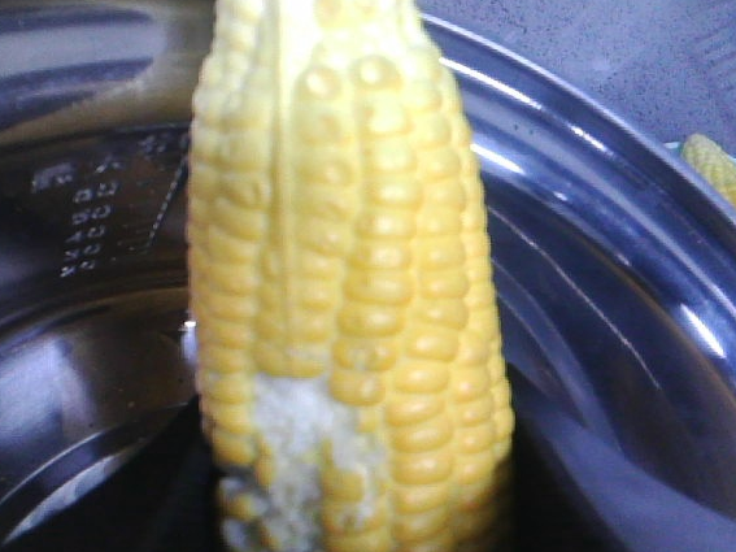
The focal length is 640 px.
is the point at x=352, y=112 nearer to camera compared to the point at x=120, y=73
yes

What's the camera's distance to the point at x=412, y=73? Measure in metres.
0.082 m

Tell me the distance between the camera and the point at x=290, y=183. Measure in metres.
0.078 m

What's the depth to the point at x=556, y=482? Measure in metres.
0.079 m

Estimate the distance between the camera and the point at x=644, y=500. Measure in metres.
0.074 m

Are the camera and the point at x=226, y=444 more than 0.05 m apart?
yes

